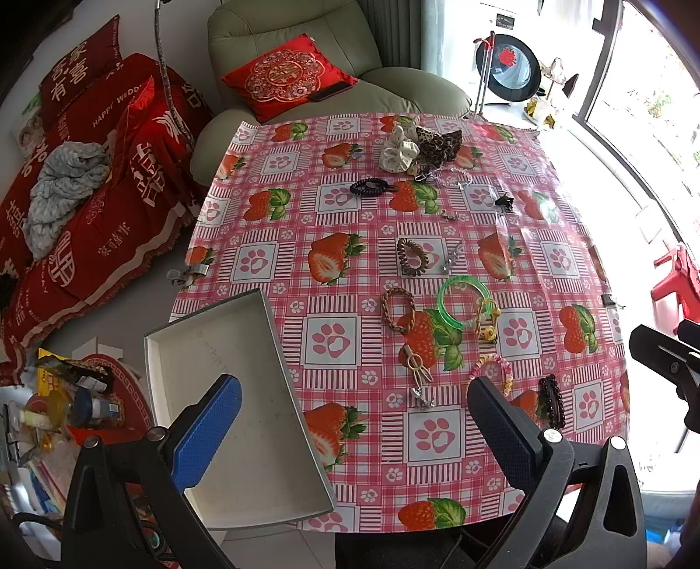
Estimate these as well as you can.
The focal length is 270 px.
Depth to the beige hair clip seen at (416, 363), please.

0.317 meters.

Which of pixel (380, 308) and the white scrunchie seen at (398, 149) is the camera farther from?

The white scrunchie seen at (398, 149).

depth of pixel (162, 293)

1.020 meters.

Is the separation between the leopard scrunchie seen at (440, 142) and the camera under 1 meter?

Yep.

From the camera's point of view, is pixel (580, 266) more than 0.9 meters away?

Nope.

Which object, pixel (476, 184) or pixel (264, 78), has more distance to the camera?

Pixel (264, 78).

